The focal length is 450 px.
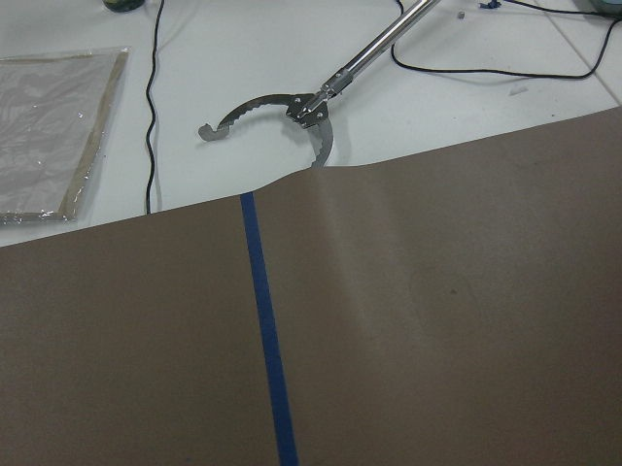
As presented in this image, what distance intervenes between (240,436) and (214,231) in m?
0.14

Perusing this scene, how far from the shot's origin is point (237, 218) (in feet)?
1.11

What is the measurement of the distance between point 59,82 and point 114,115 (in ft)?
0.35

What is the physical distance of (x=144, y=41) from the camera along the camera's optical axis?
0.63m

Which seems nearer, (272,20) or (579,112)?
(579,112)

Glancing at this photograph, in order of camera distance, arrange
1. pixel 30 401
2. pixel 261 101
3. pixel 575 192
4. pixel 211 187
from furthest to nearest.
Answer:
pixel 261 101, pixel 211 187, pixel 575 192, pixel 30 401

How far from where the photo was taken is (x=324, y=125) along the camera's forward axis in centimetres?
50.0

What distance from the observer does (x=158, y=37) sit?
636mm

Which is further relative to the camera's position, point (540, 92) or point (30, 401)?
point (540, 92)

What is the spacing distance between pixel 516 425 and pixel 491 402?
0.02 m

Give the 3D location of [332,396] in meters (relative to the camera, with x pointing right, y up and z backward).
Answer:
(0.013, -0.095, -0.266)

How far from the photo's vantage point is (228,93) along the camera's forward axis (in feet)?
1.85

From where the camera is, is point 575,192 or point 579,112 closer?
point 575,192

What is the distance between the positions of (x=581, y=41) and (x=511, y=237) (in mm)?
390

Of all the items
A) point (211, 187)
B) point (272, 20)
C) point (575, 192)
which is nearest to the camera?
point (575, 192)

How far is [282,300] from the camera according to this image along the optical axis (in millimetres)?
301

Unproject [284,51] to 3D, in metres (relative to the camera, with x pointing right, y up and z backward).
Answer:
(-0.036, 0.242, -0.594)

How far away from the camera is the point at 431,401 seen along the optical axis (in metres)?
0.26

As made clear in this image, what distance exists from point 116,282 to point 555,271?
0.30 metres

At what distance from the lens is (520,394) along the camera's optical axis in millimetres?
257

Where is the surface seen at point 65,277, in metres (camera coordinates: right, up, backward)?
(-0.179, -0.030, -0.328)

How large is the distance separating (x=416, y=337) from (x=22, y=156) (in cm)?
49.7

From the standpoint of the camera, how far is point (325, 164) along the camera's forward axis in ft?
1.58
